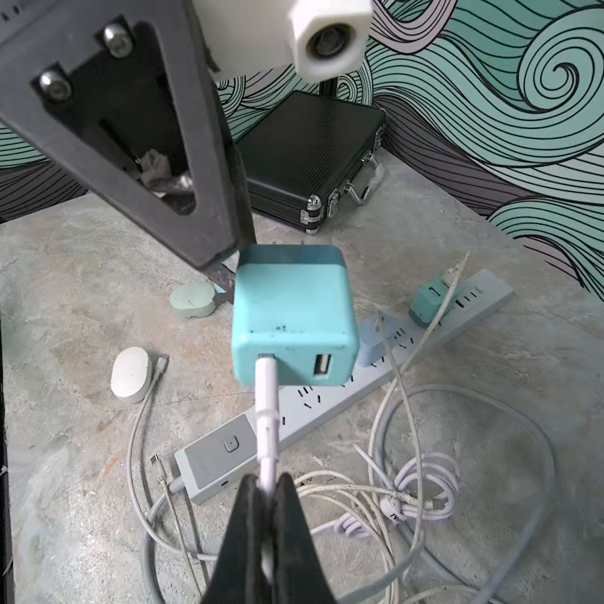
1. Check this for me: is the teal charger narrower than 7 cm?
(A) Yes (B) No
A
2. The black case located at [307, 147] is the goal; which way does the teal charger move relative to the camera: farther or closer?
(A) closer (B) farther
B
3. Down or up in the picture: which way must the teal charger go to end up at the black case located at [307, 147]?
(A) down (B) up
B
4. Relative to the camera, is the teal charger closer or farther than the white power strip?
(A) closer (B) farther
A
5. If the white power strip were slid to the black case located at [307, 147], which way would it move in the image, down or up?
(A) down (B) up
B
